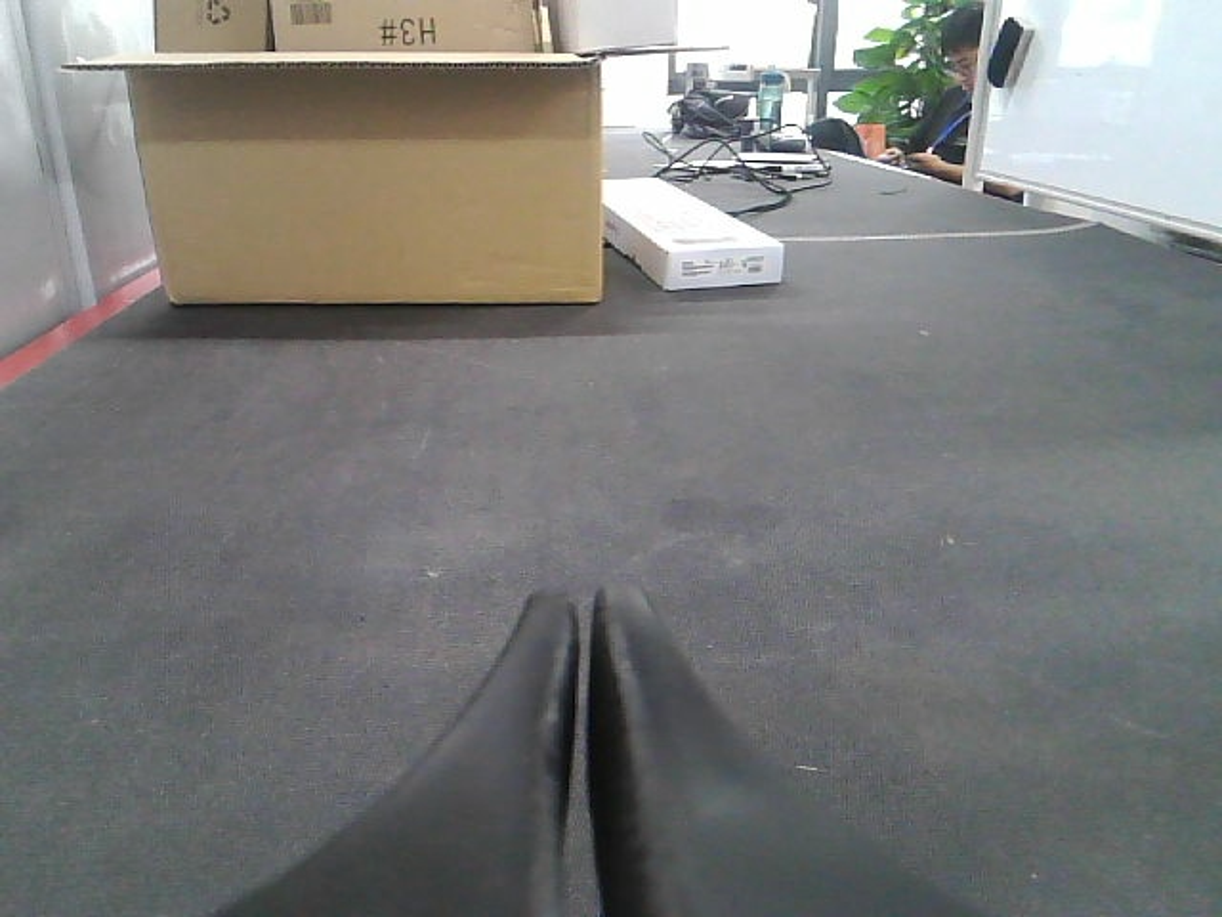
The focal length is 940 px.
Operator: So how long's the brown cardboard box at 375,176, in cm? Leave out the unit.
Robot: 44.0
